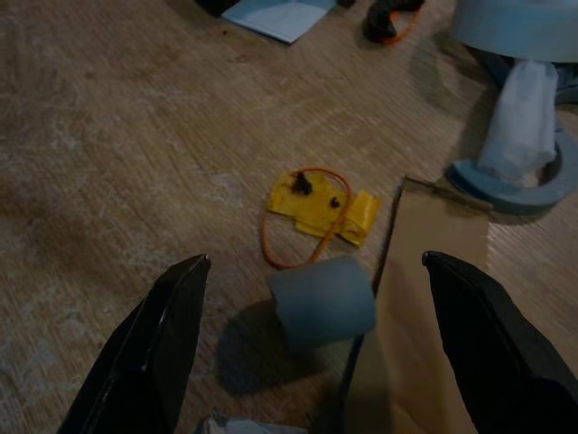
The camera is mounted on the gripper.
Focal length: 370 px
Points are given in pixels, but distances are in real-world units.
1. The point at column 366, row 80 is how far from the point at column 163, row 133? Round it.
0.12 m
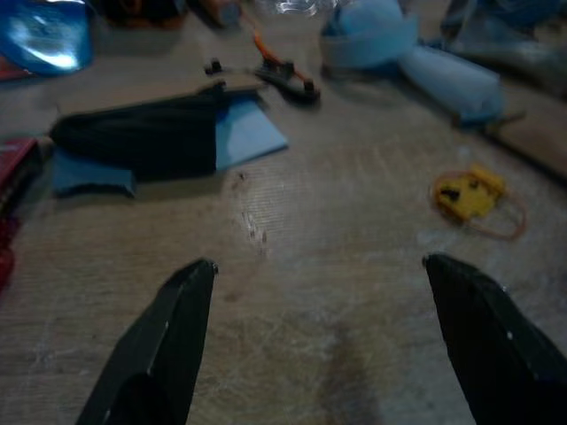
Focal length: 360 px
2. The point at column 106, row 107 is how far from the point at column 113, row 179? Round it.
0.06 m
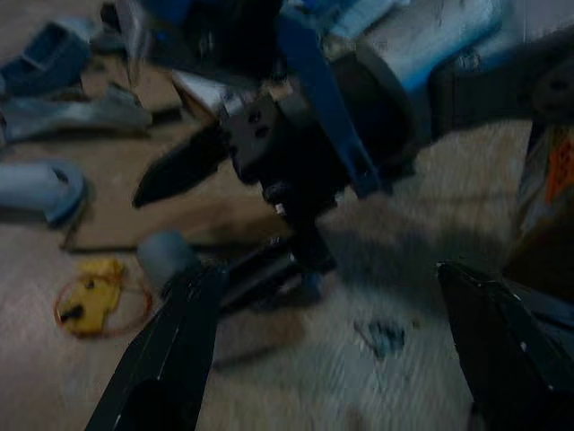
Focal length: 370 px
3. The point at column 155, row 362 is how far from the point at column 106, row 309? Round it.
0.17 m
